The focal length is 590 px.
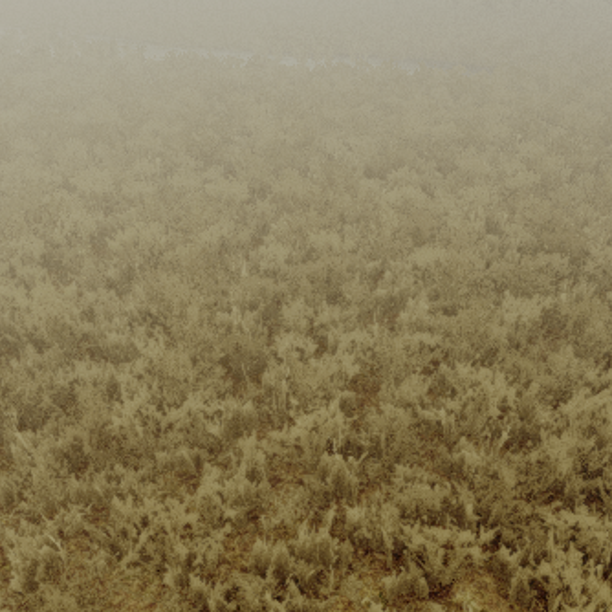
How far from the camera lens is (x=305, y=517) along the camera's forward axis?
14.0 ft

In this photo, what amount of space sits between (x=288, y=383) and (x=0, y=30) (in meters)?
32.0

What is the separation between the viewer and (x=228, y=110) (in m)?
13.8

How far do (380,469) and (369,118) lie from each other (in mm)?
10745

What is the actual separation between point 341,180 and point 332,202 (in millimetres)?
927

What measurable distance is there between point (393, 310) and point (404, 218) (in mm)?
1721

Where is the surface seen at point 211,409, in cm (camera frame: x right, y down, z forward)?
(-78, 88, 485)

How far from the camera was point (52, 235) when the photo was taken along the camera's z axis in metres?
7.75

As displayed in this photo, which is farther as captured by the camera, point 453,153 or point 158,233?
point 453,153

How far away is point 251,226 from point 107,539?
16.2ft

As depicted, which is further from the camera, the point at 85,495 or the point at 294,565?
the point at 85,495

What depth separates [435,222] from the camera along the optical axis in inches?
308

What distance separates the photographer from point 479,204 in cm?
890

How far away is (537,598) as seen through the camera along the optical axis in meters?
3.62

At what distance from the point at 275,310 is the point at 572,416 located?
11.1 feet

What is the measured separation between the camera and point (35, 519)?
427cm

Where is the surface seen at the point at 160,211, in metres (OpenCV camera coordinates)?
(-2.05, -1.28, 8.74)

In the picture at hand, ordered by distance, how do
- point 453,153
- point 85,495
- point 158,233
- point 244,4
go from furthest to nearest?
point 244,4 > point 453,153 > point 158,233 > point 85,495

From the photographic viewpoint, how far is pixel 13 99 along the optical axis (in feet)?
49.2

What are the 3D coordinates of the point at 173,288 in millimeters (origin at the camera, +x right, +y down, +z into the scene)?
(-1342, -139, 6136)

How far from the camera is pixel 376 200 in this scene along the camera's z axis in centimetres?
919

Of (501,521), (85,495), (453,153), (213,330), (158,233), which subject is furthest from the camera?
(453,153)

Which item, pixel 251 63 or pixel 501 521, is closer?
pixel 501 521
